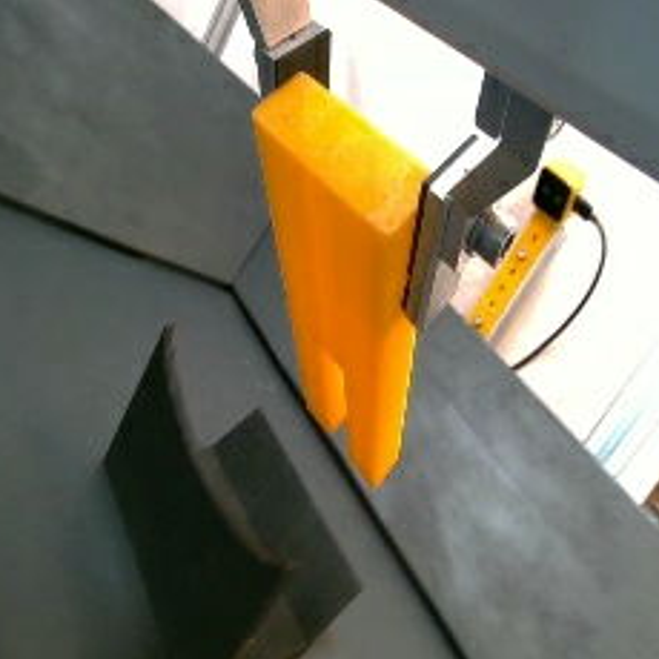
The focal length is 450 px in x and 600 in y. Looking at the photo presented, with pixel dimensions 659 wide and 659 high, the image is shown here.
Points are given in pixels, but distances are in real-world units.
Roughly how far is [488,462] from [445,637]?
0.416ft

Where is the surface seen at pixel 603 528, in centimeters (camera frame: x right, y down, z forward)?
(24.3, 13.3, 39.7)

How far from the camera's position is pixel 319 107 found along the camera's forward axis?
126 mm

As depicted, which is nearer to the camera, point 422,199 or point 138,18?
point 422,199

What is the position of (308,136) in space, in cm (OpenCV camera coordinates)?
(-0.6, -4.0, 12.2)

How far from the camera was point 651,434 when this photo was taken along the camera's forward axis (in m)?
0.463

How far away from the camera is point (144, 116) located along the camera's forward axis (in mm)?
453

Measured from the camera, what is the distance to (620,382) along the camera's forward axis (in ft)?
1.654

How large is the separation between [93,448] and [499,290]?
46.9cm

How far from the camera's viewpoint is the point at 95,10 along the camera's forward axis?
415 millimetres

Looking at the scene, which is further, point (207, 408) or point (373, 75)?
point (373, 75)

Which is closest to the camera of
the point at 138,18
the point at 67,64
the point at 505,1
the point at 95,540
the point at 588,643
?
the point at 505,1

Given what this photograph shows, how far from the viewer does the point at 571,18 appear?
0.060 meters

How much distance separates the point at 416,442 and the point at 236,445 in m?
0.194

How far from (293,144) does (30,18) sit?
1.249 feet

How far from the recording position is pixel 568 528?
0.396m

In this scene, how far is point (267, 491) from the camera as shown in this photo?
29.9 cm

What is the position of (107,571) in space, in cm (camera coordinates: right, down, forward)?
(-10.6, 8.7, 21.4)

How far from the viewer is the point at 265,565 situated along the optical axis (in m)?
0.182

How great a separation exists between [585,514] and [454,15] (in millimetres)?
425

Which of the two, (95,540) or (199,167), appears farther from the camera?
(199,167)

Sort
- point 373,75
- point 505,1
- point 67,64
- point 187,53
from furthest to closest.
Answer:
point 373,75 > point 187,53 > point 67,64 > point 505,1

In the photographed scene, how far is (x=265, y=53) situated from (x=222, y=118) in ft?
1.450
